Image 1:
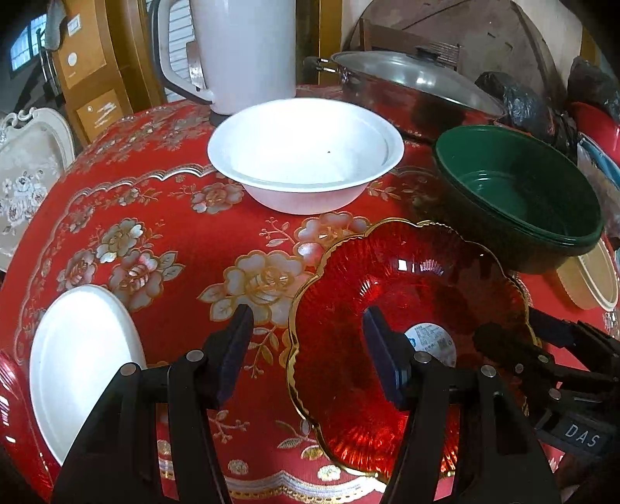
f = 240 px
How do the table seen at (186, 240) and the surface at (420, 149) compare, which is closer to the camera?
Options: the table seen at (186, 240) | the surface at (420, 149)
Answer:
the table seen at (186, 240)
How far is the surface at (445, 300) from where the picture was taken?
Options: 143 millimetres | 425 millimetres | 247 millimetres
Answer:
143 millimetres
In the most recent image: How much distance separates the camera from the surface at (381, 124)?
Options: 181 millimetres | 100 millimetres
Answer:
181 millimetres
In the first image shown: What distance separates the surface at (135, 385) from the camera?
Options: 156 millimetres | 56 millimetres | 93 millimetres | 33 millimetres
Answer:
56 millimetres
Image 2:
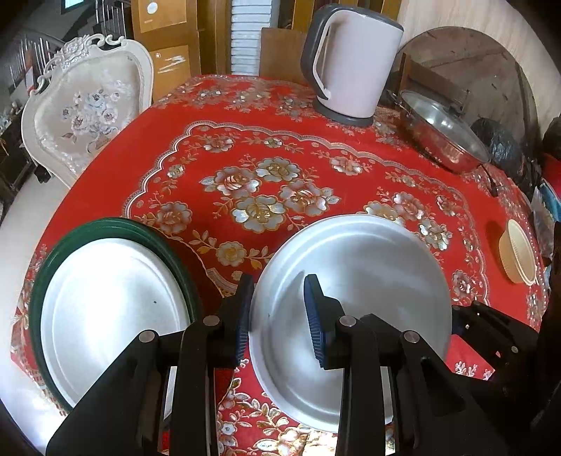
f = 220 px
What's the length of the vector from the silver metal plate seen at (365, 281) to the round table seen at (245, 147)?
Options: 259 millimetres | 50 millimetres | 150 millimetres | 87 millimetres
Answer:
259 millimetres
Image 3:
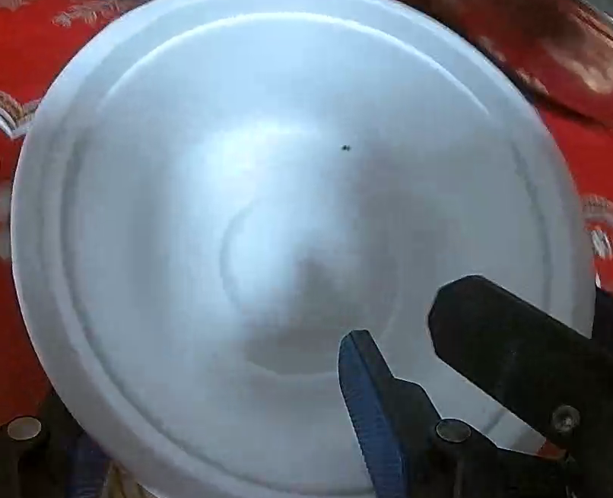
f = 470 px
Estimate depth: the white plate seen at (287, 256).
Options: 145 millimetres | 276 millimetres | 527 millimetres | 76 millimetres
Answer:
145 millimetres
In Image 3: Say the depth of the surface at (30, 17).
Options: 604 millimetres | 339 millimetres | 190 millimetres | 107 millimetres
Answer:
190 millimetres
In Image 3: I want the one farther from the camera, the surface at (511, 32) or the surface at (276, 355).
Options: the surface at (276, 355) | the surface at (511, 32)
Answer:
the surface at (511, 32)
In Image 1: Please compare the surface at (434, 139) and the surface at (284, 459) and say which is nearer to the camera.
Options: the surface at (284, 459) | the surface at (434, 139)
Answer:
the surface at (284, 459)
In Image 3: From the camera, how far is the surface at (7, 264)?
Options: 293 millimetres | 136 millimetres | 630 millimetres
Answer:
136 millimetres
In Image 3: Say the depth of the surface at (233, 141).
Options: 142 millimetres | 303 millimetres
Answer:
142 millimetres
